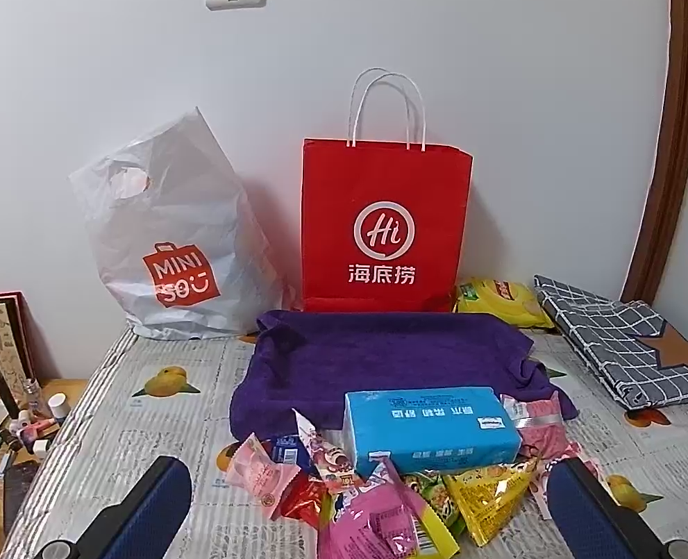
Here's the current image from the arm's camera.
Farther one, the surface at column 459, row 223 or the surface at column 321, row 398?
surface at column 459, row 223
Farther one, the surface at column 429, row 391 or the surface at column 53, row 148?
surface at column 53, row 148
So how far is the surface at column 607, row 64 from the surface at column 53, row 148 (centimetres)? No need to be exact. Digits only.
96
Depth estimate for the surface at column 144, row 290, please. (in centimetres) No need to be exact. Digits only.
55
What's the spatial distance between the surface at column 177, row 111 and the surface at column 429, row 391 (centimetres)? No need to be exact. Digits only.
54
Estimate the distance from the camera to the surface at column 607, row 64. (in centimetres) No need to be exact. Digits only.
59
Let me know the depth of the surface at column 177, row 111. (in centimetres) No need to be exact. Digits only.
59
